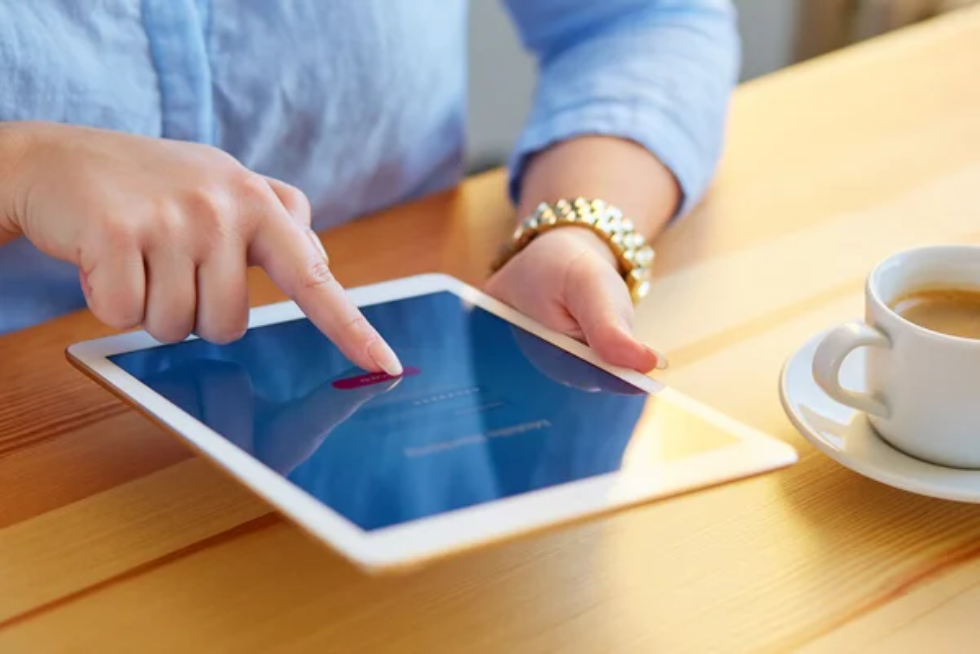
real length of the white tablet seen at (427, 422): 0.263 m
farther from viewpoint the gold beaded bracelet seen at (600, 226) vs the white tablet seen at (427, 422): the gold beaded bracelet
